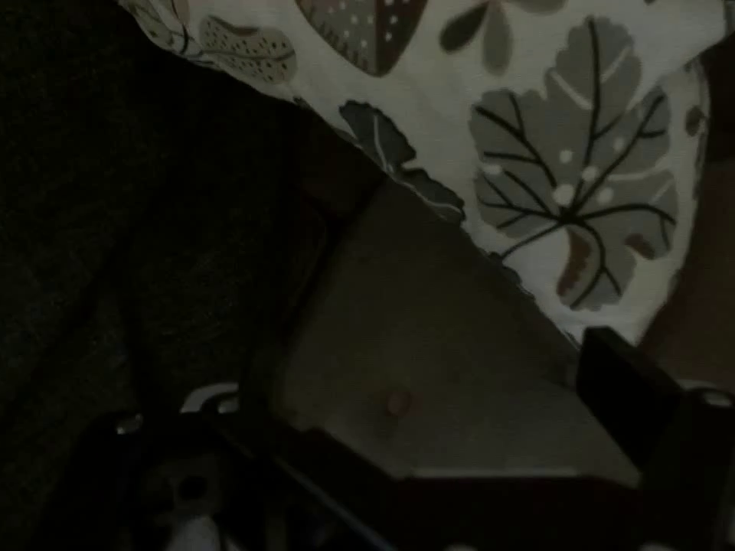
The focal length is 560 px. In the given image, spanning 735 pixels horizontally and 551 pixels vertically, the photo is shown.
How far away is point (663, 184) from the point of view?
26.4 cm

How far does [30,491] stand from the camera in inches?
15.72

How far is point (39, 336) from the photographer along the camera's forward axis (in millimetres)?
390

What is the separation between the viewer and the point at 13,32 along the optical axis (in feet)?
1.056

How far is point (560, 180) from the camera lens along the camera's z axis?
0.246m

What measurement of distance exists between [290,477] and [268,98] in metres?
0.439

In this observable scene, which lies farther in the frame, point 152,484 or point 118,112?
point 118,112

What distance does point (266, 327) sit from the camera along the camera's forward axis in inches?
19.32

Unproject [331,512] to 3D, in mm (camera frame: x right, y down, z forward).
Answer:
(-5, 34, 80)

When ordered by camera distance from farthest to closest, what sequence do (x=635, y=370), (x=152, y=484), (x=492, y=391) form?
1. (x=492, y=391)
2. (x=635, y=370)
3. (x=152, y=484)

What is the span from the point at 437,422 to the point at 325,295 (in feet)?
0.543

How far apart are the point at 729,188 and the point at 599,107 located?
0.437ft

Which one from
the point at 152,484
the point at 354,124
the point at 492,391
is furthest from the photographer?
the point at 492,391

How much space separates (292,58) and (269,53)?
1.3 cm

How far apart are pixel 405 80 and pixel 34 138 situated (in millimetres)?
255

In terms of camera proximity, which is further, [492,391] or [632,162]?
[492,391]

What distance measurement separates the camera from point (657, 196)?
26.3 centimetres

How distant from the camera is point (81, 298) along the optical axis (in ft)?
1.335

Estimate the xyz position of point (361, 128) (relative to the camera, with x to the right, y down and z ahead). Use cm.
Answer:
(-0.3, -7.4, 28.5)

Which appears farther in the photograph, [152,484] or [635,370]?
[635,370]

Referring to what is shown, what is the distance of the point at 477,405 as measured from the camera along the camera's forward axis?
0.373 metres

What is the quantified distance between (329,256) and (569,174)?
0.309m

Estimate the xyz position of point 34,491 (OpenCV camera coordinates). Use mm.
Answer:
(-248, 161, 401)
